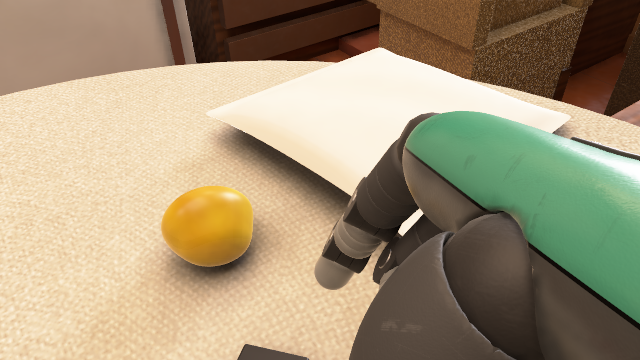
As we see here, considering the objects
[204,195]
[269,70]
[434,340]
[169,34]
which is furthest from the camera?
[169,34]

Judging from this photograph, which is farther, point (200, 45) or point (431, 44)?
point (200, 45)

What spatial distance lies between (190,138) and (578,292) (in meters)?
0.57

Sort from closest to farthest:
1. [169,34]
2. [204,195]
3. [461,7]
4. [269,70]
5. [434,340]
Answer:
1. [434,340]
2. [204,195]
3. [269,70]
4. [461,7]
5. [169,34]

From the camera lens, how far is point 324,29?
2361 millimetres

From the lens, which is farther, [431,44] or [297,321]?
[431,44]

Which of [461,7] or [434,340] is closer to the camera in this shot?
[434,340]

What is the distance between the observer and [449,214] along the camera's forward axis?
4.63 inches

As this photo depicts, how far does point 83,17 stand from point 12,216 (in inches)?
48.44

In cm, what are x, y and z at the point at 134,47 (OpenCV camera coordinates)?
(-62.2, -44.4, 166.7)

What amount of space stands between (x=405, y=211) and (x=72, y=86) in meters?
0.67

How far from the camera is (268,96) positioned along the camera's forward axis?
23.48 inches

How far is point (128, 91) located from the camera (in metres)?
0.70

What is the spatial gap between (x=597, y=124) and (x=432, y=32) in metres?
1.13

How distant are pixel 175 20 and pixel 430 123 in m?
1.68

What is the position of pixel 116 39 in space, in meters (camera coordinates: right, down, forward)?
(-0.663, -0.458, 1.620)

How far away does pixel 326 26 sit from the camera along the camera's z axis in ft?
7.74

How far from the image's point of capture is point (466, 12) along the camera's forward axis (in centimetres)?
150.9

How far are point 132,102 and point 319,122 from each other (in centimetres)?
29.6

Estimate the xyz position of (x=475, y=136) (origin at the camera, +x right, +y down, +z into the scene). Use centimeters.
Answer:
(3.8, -1.1, 12.1)

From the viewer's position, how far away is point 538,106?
2.007 feet

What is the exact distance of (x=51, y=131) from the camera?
62.3 cm

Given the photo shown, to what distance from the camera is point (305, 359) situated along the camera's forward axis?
13.95 inches
